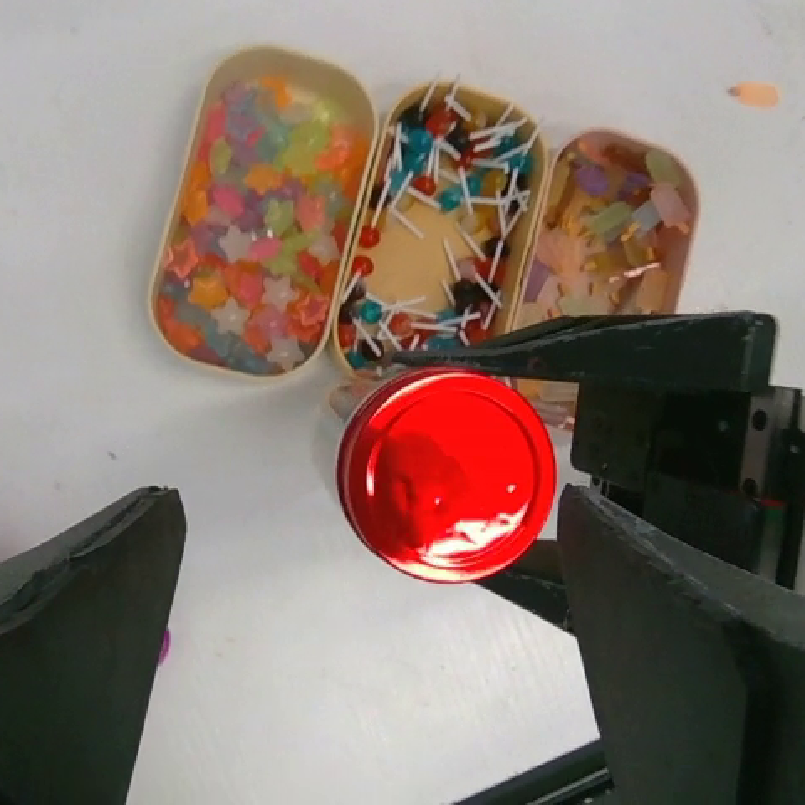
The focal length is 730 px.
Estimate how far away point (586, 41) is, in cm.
49.2
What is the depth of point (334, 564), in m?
0.447
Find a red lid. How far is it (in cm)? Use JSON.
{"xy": [446, 473], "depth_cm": 21.2}
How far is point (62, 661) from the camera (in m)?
0.093
